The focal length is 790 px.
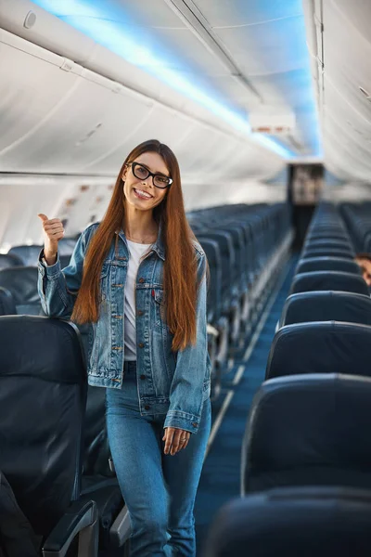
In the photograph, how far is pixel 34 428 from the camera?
129 inches

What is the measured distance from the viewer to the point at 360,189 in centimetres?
3331

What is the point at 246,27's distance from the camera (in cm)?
584

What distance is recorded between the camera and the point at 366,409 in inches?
95.0

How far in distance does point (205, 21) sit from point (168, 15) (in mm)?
268

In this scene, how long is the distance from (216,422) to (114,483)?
11.6 ft

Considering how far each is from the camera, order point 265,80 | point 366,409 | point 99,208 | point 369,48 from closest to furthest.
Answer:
point 366,409 → point 369,48 → point 265,80 → point 99,208

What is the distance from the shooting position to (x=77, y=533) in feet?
10.2

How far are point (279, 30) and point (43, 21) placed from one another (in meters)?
1.91

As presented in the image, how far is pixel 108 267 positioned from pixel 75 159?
229 inches

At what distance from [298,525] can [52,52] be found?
462 centimetres

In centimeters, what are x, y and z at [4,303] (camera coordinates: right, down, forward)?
(-100, 13, 433)

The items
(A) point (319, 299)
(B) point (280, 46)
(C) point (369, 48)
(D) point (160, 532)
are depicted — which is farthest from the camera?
(B) point (280, 46)

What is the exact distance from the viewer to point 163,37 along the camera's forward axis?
250 inches

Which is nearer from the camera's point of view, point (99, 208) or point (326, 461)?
point (326, 461)

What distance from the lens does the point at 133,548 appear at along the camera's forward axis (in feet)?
9.56

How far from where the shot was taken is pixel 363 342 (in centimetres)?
325

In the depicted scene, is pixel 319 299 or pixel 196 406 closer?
pixel 196 406

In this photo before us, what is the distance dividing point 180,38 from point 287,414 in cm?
452

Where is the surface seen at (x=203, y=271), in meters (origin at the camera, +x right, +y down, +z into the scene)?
(0.07, -0.03, 3.18)

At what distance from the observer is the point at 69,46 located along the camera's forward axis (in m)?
5.65

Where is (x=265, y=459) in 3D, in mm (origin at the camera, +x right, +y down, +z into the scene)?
(252, 569, 2475)

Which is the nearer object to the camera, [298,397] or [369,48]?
[298,397]
